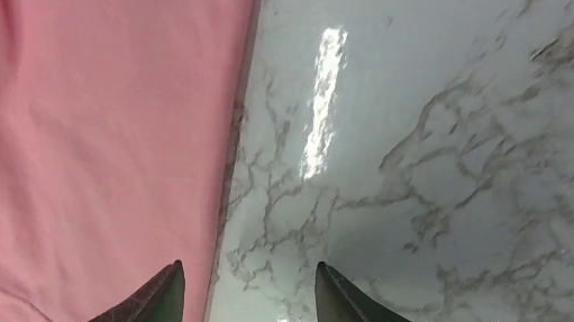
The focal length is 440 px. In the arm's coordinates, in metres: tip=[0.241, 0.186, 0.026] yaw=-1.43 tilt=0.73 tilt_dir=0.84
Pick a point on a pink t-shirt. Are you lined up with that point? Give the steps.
Pink t-shirt: at (88, 58)
Going straight down, the gripper lands at: (271, 257)
Offset right in the image ≈ -0.078 m
Offset up in the image ≈ 0.070 m
Image right, in the arm's axes = (cos(yaw), sin(yaw)) = (cos(-1.43), sin(-1.43)) = (0.140, -0.990)
Image up, in the arm's axes = (-sin(yaw), cos(yaw)) = (0.990, 0.140)
Move = offset right × image right + offset up × image up = -0.078 × (0.140, -0.990) + 0.070 × (0.990, 0.140) = (0.058, 0.087) m
Goal = tip + move = (0.241, 0.186) + (0.058, 0.087) = (0.299, 0.273) m
Length of the move = √(0.058² + 0.087²) = 0.105 m
Lined up (within 0.02 m)? 0.105 ≥ 0.02, so no
